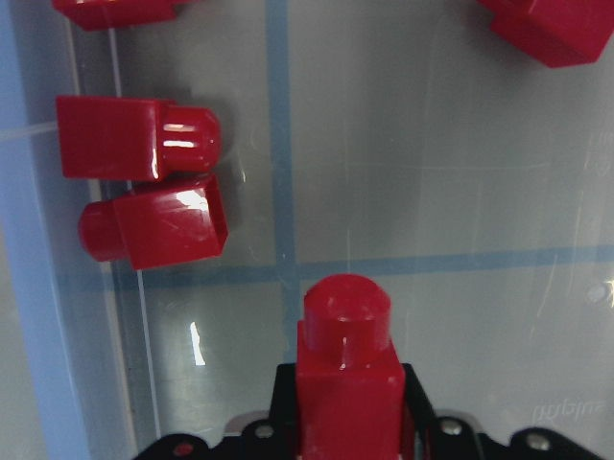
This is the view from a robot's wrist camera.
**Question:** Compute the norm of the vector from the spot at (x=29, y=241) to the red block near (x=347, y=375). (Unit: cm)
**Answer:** 12.5

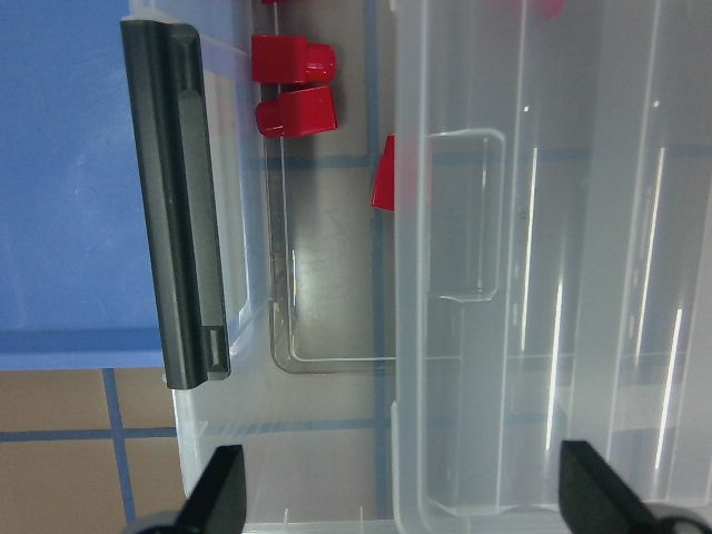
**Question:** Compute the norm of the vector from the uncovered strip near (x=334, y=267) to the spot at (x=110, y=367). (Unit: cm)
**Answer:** 20.0

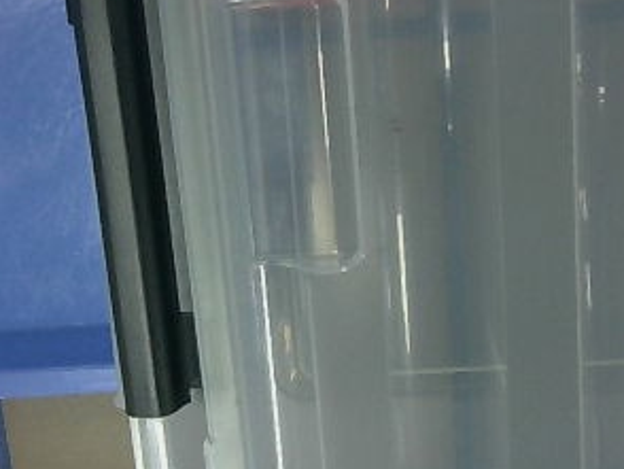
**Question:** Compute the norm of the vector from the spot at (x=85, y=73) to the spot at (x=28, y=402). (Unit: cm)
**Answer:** 26.6

